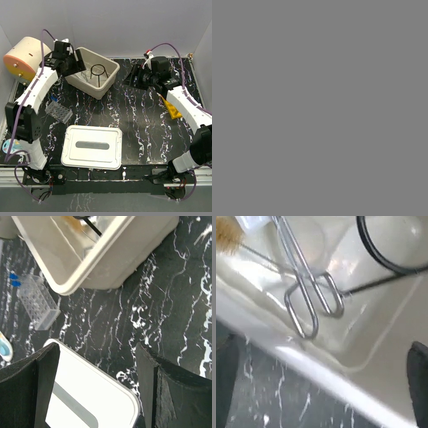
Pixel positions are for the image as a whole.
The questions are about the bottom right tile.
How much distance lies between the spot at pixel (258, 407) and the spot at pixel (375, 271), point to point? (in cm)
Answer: Approximately 17.8 centimeters.
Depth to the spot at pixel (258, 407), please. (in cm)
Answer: Approximately 35.4 centimeters.
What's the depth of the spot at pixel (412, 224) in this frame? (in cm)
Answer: Approximately 37.6 centimeters.
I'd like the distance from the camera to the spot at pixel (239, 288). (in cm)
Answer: Approximately 31.4 centimeters.
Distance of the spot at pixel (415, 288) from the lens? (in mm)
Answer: Approximately 345 millimeters.
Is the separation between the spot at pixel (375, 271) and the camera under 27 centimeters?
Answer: No.
